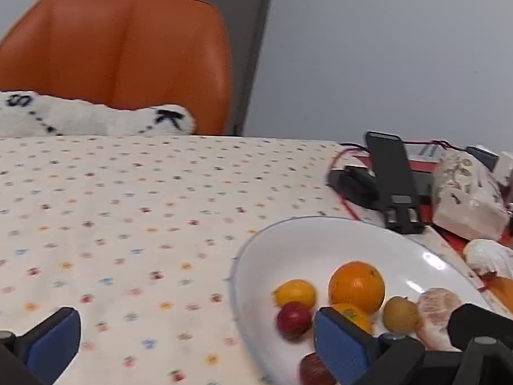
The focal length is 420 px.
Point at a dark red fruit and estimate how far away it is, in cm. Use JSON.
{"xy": [295, 319], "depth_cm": 24.9}
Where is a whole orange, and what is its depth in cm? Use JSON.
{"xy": [355, 283], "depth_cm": 26.8}
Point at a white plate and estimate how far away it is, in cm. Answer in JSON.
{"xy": [308, 247], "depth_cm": 31.5}
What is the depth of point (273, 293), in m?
0.278
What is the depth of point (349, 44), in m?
1.225
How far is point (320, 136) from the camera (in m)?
1.418
